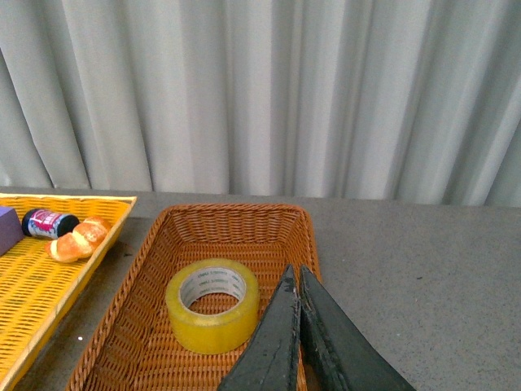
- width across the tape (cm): 10.2
